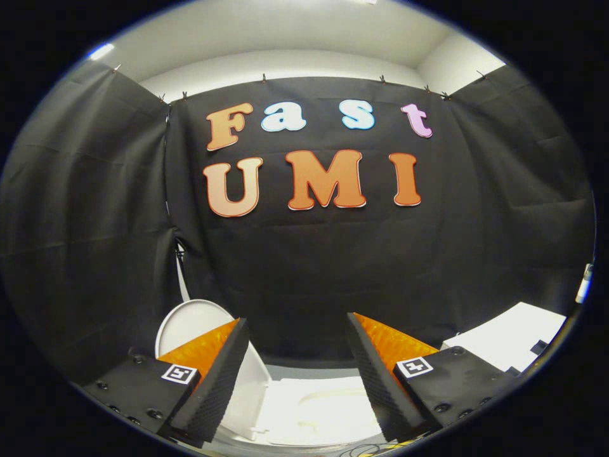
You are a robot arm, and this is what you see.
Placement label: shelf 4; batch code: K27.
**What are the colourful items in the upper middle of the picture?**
Decorative letters

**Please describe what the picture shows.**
A wide-angle view shows two gripper fingers with orange parts in front of a black backdrop bearing the words "Fast UMI", with a rounded white object at the lower left.

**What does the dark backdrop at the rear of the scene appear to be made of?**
Black fabric

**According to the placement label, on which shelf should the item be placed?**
The item should be placed on shelf 4.

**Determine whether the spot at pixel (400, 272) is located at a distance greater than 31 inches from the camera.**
yes

